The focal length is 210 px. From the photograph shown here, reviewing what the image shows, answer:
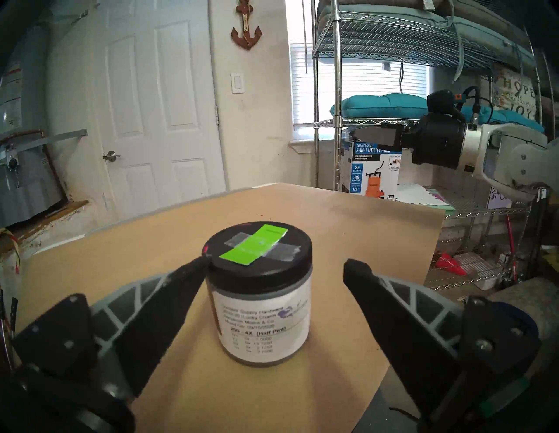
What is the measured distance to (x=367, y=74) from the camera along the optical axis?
44.37 inches

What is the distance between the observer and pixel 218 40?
3.313 ft

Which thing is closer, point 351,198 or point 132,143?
point 351,198

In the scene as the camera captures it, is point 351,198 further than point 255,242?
Yes

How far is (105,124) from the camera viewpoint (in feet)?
3.86

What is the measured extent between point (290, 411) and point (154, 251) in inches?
10.39

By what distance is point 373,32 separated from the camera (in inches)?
27.70

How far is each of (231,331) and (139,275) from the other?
0.566ft

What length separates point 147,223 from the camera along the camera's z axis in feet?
1.25

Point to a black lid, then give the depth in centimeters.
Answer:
(263,263), 11.6 centimeters

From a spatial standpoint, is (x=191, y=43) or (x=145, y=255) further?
(x=191, y=43)

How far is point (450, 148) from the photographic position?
26.3 centimetres

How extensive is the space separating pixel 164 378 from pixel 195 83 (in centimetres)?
137.2

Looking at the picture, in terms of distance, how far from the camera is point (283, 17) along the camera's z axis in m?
0.97

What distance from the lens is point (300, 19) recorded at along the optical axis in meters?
1.01

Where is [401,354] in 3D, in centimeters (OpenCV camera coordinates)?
(4.5, 5.1, 6.8)

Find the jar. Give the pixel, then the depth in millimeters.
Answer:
(263,320), 117 millimeters

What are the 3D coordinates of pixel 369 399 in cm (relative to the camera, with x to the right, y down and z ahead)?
(5.5, 11.1, 10.8)

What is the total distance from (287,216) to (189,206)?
22.8 centimetres
